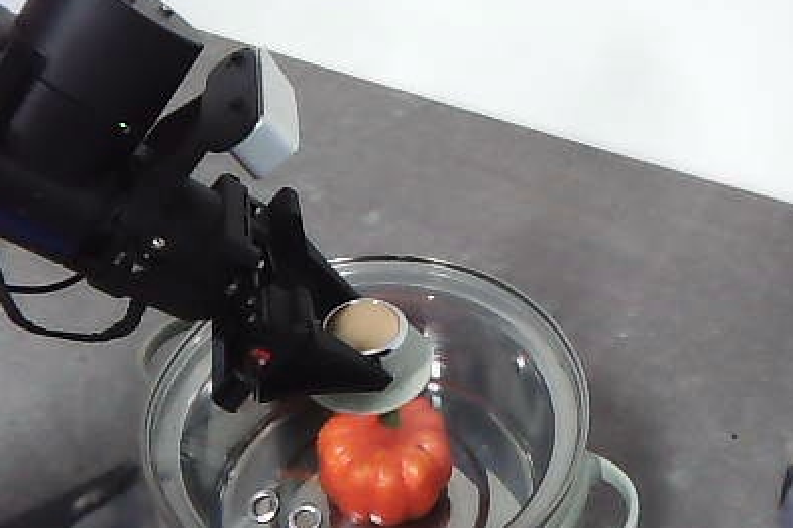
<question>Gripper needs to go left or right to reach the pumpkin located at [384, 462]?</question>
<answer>Left.</answer>
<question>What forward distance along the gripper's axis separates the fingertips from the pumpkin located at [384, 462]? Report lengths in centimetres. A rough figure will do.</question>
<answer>33cm.</answer>
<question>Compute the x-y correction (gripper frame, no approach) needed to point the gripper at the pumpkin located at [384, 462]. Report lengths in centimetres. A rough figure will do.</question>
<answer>Left 4cm, down 19cm.</answer>
